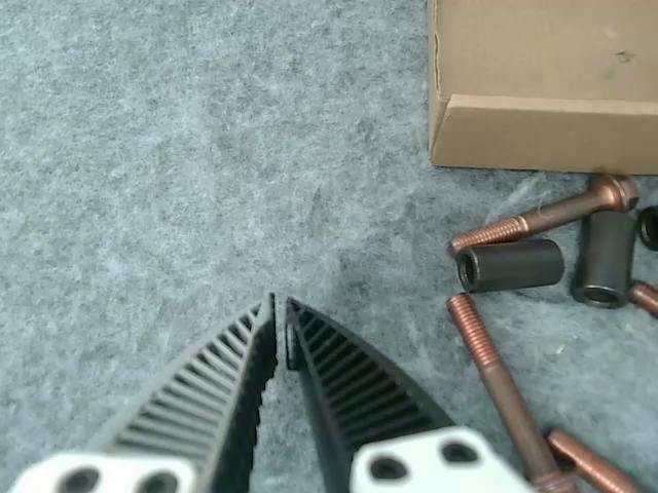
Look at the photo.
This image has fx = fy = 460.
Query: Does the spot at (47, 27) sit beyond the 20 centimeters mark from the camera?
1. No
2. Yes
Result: 2
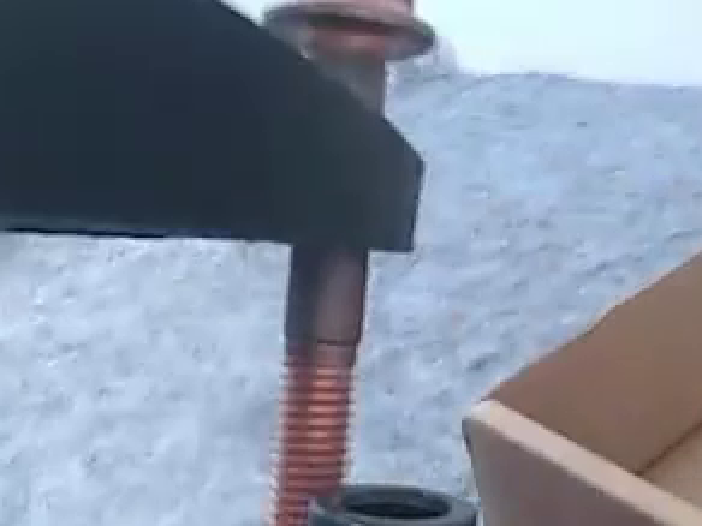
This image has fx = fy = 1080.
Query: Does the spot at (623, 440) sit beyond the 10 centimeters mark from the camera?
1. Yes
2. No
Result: 1
